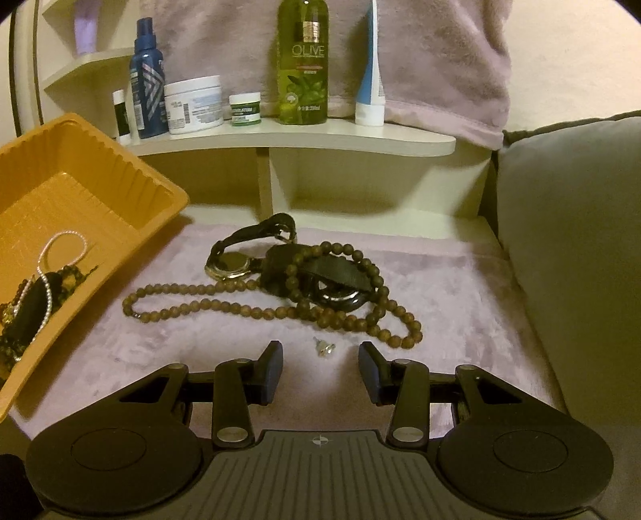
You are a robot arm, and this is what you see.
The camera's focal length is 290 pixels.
The camera is separated from the spot at pixel (349, 221) by thirty-two centimetres.
Of the spot at pixel (520, 79) and the spot at pixel (105, 82), the one farther from the camera is the spot at pixel (105, 82).
Taking the spot at pixel (202, 422) as the reference, the spot at pixel (100, 163) is farther away by eleven centimetres.
Measured point to point, the spot at pixel (105, 82) and the spot at pixel (458, 213) are fifty-four centimetres apart.
The real-world distance between the spot at pixel (349, 221) and the spot at pixel (100, 163) is approximately twenty-nine centimetres.
The camera is separated from the spot at pixel (132, 218) by twenty-eight centimetres.
Going straight from the spot at pixel (520, 79) to the spot at pixel (132, 218) covers forty-seven centimetres.
